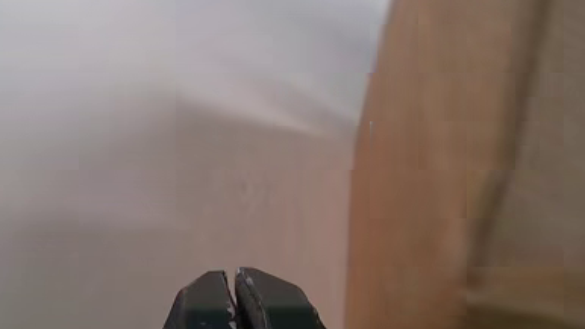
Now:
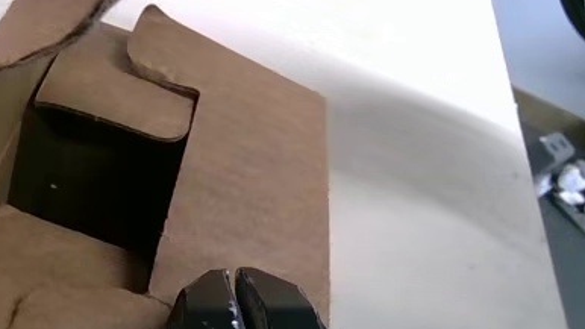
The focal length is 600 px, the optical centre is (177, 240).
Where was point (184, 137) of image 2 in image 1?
out of view
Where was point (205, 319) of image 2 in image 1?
on the gripper
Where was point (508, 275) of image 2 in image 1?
out of view
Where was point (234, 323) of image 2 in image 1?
on the gripper
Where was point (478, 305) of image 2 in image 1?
out of view
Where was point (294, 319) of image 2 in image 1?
on the gripper
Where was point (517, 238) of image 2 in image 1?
out of view
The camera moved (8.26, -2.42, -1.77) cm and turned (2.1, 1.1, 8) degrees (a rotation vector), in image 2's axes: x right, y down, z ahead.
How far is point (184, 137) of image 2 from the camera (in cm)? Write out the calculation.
Same point in image 1: out of view, so can't triangulate
Depth by eye ≈ 12.4 cm
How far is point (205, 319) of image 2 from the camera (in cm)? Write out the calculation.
Same point in image 1: it moves with the camera, so can't triangulate
Depth by eye ≈ 7.5 cm
